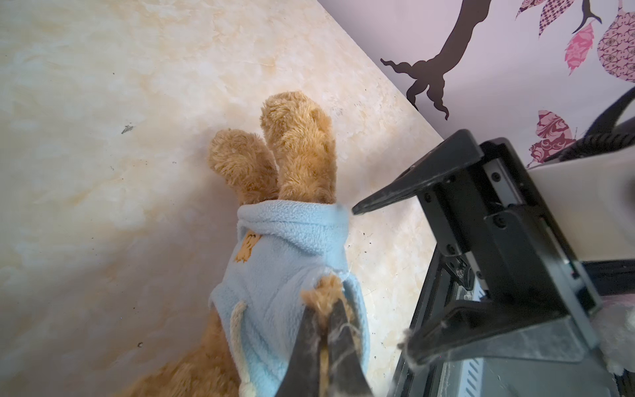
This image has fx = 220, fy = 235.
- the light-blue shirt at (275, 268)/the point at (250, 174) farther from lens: the point at (250, 174)
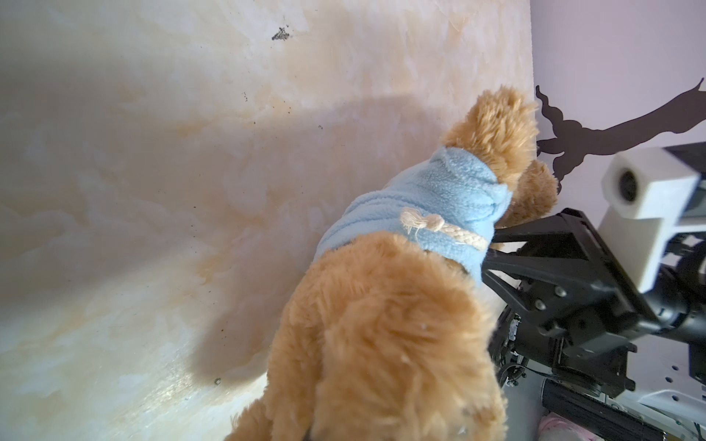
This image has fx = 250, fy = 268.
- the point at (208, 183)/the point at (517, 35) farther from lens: the point at (517, 35)
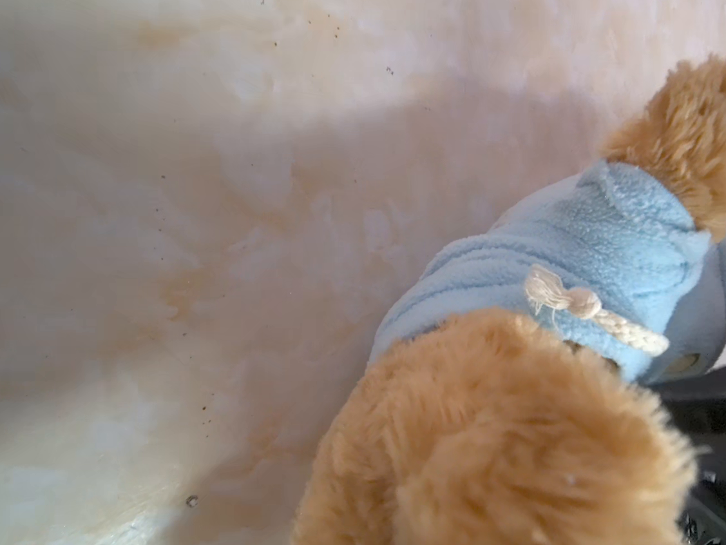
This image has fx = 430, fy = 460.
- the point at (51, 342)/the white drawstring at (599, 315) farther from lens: the point at (51, 342)
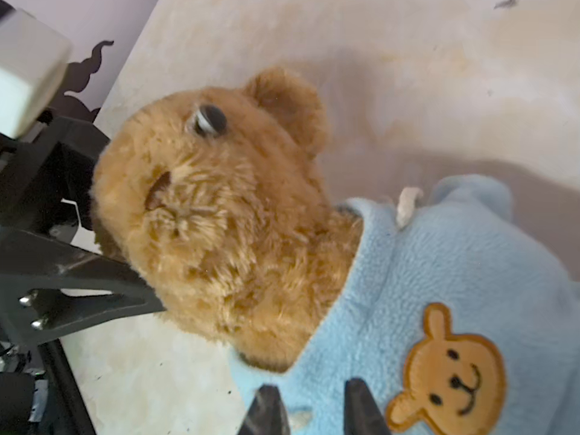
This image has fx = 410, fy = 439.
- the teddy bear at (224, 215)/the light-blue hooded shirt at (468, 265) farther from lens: the teddy bear
